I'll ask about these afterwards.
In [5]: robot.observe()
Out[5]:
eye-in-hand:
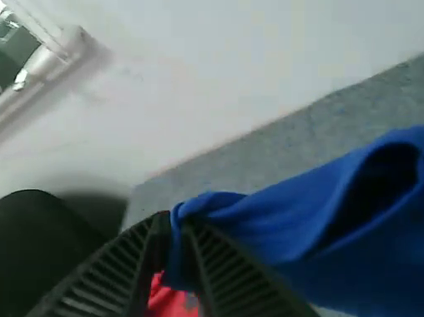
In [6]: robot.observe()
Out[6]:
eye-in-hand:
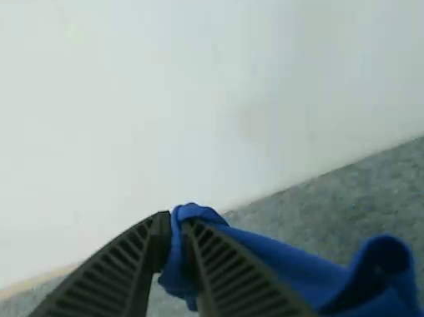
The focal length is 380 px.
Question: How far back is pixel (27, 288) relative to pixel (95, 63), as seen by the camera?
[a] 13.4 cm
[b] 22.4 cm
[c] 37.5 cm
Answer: a

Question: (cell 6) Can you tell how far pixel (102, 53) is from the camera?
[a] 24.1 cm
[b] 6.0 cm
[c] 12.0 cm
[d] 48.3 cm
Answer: a

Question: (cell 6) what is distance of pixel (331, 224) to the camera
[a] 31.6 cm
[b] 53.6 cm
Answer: a

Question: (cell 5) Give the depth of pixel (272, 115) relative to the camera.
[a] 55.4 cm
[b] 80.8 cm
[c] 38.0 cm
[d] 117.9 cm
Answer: a

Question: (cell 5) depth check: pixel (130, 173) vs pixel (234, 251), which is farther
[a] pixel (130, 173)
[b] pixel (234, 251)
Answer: a

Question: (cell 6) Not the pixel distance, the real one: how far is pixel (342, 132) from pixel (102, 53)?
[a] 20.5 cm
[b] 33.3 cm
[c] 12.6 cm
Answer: a

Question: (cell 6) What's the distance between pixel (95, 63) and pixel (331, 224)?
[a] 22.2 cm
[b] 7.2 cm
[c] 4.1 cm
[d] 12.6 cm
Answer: a

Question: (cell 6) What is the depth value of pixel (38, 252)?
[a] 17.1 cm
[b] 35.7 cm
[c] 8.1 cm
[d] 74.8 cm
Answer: b

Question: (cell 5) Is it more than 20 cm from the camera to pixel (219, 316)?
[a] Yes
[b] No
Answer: b

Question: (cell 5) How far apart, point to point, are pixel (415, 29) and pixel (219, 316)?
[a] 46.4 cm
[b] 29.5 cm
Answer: a

